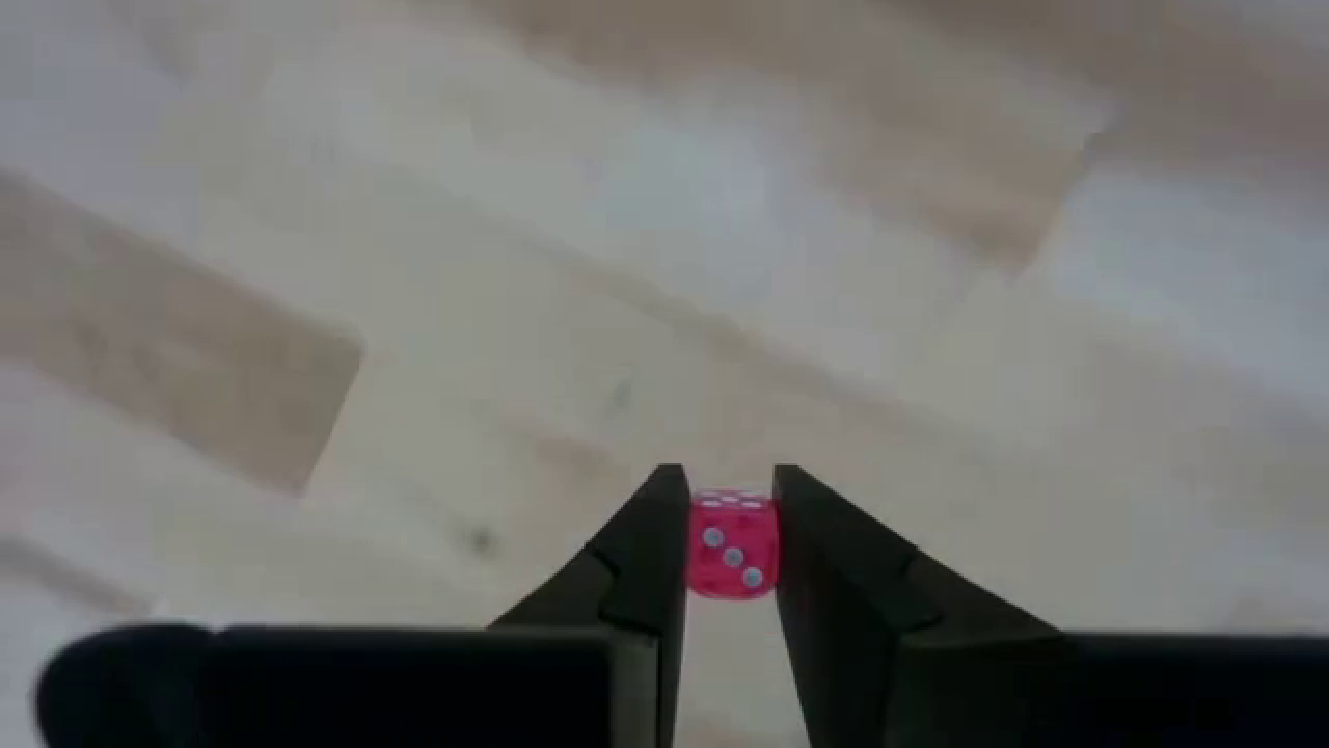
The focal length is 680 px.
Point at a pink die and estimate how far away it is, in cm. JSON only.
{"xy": [731, 528], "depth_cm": 9.4}
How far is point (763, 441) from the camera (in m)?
0.173
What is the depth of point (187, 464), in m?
0.183
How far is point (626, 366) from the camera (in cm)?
17.5
